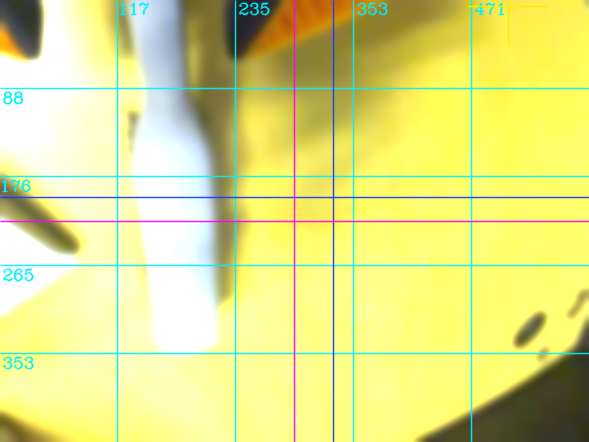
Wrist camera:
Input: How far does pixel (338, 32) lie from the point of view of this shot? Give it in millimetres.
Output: approx. 210 mm
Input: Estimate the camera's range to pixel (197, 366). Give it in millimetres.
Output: approx. 277 mm
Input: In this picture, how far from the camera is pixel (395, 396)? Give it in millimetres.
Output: approx. 378 mm
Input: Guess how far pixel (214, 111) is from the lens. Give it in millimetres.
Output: approx. 203 mm
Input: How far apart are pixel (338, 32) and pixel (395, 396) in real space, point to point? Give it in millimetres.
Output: approx. 349 mm
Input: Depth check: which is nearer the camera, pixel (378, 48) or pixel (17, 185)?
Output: pixel (17, 185)
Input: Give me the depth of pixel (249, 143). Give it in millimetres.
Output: approx. 218 mm
